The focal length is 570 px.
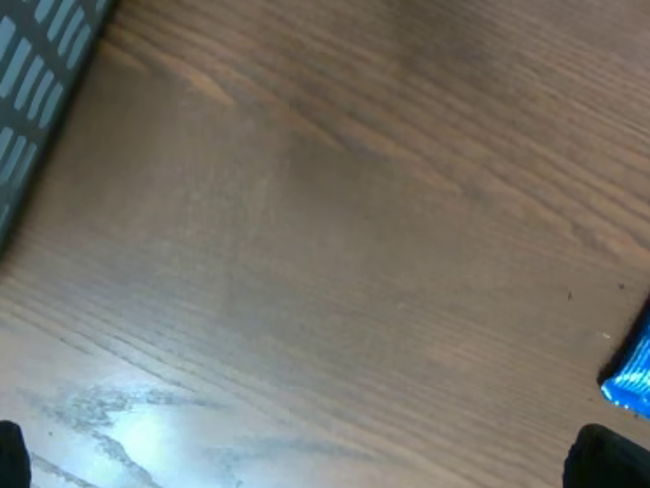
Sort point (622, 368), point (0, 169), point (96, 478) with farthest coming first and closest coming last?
point (622, 368) → point (96, 478) → point (0, 169)

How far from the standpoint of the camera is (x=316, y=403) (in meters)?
0.366

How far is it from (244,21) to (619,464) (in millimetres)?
349

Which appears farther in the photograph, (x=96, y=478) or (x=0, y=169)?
(x=96, y=478)

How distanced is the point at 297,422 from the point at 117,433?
0.114 metres

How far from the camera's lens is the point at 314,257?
0.369 meters

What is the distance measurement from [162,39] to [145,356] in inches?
7.98

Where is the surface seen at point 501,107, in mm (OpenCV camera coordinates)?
(119, -93, 393)

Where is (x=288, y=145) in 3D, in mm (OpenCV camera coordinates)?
(-24, -64, 369)

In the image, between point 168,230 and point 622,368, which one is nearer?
point 168,230

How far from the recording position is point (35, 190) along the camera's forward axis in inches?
13.55

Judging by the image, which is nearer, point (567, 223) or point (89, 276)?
point (89, 276)

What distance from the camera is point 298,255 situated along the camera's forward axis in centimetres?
36.8

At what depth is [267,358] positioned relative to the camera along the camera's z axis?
362 millimetres

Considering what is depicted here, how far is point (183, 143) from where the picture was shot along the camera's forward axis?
359 mm

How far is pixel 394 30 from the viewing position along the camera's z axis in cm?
38.3

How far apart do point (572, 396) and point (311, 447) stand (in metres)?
0.182

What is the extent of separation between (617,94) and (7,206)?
406 millimetres

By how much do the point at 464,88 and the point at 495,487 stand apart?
0.269 meters

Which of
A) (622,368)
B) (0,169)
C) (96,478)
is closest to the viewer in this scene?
(0,169)

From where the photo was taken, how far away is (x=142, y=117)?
0.355 meters

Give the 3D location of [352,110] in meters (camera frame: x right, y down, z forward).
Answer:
(0.018, -0.088, 0.377)

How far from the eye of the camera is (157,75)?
35.8 cm
